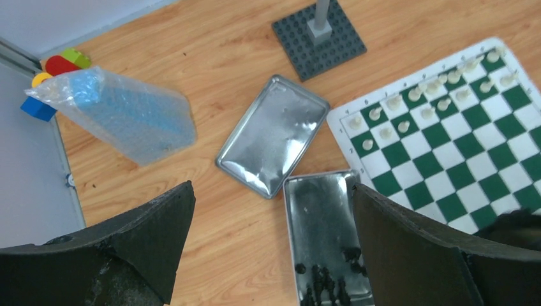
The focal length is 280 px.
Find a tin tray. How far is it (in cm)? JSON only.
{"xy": [263, 149], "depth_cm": 46.9}
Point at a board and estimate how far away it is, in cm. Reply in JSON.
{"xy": [455, 168], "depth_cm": 43.7}
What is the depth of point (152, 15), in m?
0.539
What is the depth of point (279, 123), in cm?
47.4
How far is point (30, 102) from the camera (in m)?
0.484
